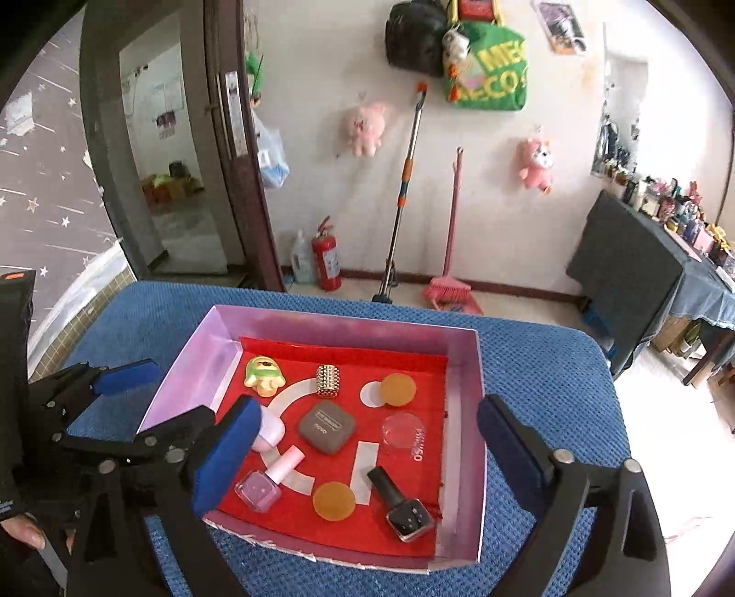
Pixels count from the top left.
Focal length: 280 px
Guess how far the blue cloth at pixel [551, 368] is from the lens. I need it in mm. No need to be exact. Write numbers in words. Three hundred fourteen millimetres.
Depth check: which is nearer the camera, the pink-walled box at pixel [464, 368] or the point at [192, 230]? The pink-walled box at pixel [464, 368].
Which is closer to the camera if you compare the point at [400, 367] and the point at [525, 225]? The point at [400, 367].
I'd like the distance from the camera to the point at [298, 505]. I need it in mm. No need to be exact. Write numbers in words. Two hundred sixteen millimetres.
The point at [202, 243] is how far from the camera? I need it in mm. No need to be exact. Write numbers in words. Two thousand one hundred thirty-eight millimetres.
